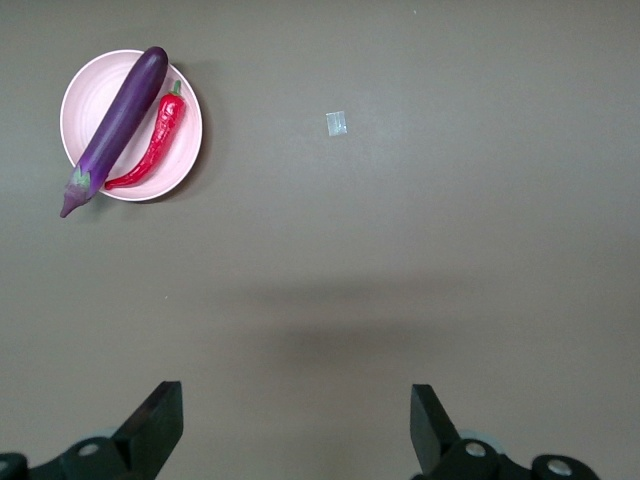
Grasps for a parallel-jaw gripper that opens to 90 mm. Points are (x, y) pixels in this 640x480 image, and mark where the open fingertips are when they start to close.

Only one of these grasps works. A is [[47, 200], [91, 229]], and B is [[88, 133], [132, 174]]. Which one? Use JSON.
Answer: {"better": "B", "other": "off_balance"}

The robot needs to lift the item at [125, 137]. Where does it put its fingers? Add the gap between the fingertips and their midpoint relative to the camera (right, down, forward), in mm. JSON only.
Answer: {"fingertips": [[100, 117], [143, 150]], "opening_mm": 73, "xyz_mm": [-267, -147, 511]}

